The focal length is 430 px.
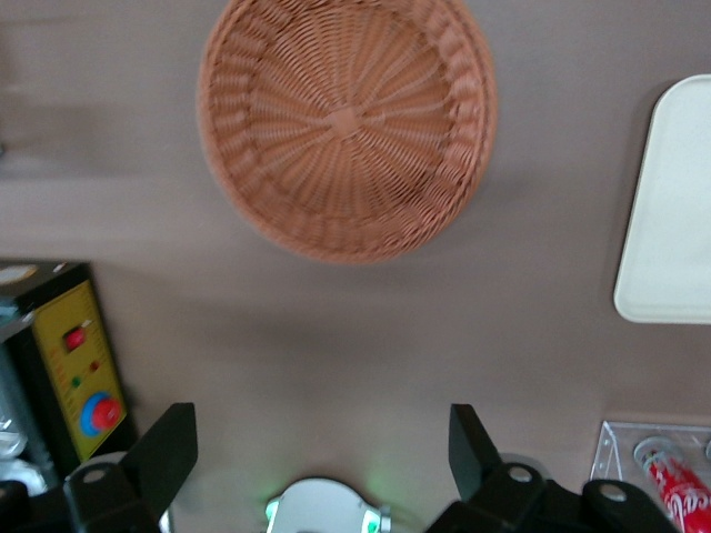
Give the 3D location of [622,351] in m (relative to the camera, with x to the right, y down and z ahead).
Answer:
(0.330, 0.099, 0.535)

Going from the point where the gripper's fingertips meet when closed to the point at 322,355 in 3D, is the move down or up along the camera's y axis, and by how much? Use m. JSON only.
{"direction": "down", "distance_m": 0.062}

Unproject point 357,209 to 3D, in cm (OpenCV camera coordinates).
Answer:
(-0.2, -7.2, 49.3)

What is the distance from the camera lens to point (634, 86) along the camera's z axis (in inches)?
16.76

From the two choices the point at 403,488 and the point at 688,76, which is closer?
the point at 688,76

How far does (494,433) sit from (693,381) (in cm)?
25.6

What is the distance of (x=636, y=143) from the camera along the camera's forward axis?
44.5 cm

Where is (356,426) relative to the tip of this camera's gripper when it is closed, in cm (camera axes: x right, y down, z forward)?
(0.8, 17.5, 47.0)

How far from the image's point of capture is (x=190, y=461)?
143 millimetres

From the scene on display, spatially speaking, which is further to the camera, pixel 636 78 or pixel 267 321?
pixel 267 321

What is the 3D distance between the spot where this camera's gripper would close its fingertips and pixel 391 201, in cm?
35.1

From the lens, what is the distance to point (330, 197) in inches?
19.40

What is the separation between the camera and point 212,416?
660 millimetres

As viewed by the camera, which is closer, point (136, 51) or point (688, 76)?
point (688, 76)

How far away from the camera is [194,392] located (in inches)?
25.42

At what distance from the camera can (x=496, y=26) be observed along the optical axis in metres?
0.421

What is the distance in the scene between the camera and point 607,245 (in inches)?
19.24

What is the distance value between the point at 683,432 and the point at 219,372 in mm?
638

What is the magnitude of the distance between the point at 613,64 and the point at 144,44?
1.603ft

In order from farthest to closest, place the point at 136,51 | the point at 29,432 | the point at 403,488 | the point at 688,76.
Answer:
the point at 403,488, the point at 29,432, the point at 136,51, the point at 688,76

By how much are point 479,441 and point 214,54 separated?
42.1 centimetres

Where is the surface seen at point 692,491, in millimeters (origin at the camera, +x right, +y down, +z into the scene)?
(379, 249, 488)

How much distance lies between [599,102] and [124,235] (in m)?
0.577

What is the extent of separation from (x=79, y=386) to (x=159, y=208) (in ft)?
0.854

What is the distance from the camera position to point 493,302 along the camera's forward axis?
532 mm

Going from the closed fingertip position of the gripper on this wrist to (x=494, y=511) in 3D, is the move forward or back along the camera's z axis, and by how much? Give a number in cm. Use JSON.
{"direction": "back", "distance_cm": 7.5}

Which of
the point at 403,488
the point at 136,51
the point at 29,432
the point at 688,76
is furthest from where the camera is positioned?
the point at 403,488
